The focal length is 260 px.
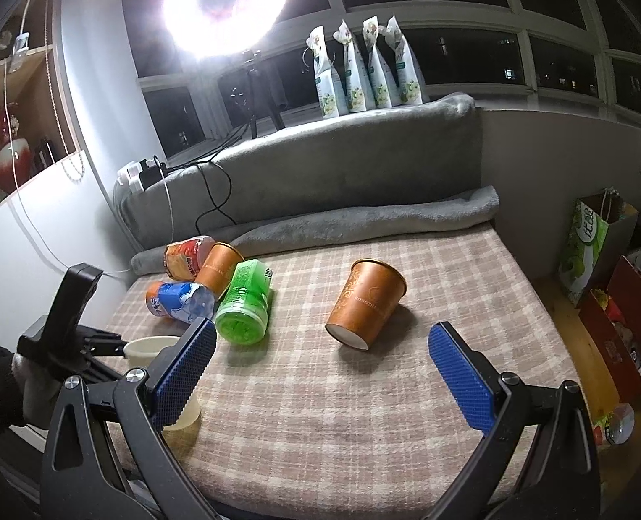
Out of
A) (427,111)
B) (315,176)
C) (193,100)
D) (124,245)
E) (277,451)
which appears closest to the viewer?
(277,451)

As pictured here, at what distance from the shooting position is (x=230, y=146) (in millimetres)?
491

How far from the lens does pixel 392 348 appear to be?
10.43 inches

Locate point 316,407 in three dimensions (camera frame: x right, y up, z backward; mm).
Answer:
(-4, -149, -231)

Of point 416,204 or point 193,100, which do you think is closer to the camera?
point 416,204

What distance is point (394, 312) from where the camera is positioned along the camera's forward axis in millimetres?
306

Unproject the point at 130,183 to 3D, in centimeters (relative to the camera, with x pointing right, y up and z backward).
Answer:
(-44.9, 17.6, -46.9)

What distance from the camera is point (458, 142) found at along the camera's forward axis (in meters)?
0.36

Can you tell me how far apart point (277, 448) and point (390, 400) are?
0.12m

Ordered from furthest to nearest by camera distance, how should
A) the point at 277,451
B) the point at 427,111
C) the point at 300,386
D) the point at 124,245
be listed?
the point at 124,245 → the point at 427,111 → the point at 300,386 → the point at 277,451

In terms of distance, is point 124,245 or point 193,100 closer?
point 124,245

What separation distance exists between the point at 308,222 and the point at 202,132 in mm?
995

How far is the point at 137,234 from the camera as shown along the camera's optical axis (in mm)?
576

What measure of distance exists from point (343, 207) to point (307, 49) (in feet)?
3.07

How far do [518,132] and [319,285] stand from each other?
1.456 ft

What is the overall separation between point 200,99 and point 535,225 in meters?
1.38

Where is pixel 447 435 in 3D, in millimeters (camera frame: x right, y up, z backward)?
(112, -156, -168)

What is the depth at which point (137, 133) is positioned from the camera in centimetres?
61.7

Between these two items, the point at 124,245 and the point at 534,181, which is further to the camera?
the point at 124,245

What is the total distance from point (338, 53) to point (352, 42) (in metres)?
0.07

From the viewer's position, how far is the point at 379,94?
48.3 centimetres

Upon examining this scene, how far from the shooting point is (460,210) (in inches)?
14.47

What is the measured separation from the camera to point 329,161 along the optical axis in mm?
417
